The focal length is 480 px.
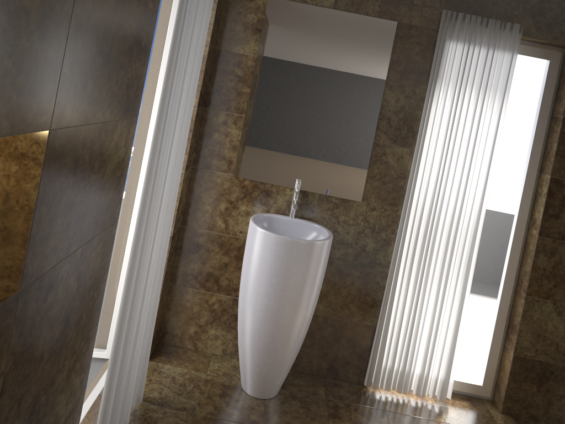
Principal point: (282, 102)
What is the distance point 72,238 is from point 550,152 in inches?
105

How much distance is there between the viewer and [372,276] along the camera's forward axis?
2.81 metres

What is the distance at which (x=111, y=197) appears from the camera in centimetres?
151

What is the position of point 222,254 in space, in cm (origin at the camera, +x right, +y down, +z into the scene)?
(-36, 90, 283)

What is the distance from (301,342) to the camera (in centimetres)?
251

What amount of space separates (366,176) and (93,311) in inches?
66.2

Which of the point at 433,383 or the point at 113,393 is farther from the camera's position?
the point at 433,383

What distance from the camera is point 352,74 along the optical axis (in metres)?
2.79

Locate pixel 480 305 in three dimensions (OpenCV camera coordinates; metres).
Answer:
(1.91, 1.95, 4.59)

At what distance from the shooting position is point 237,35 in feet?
9.21

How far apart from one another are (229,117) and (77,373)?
155 centimetres

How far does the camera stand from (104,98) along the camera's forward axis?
4.23 ft

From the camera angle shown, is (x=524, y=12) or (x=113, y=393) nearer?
(x=113, y=393)

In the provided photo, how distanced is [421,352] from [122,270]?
178 centimetres

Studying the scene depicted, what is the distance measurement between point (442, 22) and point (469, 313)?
2.95 m

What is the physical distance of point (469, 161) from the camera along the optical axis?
9.04ft

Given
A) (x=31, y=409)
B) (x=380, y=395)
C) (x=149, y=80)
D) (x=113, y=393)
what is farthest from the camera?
(x=380, y=395)

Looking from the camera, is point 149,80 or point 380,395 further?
point 380,395

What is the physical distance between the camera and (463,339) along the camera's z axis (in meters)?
3.77

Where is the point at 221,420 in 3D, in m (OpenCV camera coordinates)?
(-0.29, 1.53, 2.30)

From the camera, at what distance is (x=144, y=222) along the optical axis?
1766 mm

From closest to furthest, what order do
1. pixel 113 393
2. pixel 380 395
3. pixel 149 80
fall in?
pixel 113 393 → pixel 149 80 → pixel 380 395

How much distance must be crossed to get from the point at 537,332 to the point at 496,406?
526 mm
